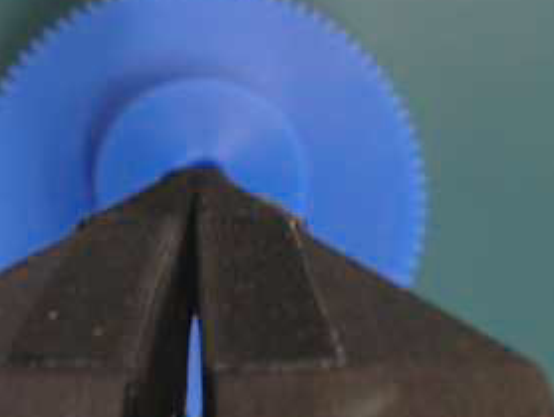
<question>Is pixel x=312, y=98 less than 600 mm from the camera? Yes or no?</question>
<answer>Yes.</answer>
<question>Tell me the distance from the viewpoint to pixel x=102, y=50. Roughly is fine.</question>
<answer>Roughly 331 mm.</answer>
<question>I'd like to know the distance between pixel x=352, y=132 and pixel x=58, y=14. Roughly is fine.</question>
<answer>Roughly 91 mm.</answer>
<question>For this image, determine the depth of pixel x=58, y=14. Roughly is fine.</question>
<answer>Roughly 352 mm.</answer>
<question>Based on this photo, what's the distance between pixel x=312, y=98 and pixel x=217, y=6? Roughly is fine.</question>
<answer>Roughly 36 mm.</answer>
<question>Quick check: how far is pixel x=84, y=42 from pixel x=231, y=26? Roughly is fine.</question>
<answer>Roughly 39 mm.</answer>
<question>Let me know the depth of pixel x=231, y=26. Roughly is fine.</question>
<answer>Roughly 336 mm.</answer>
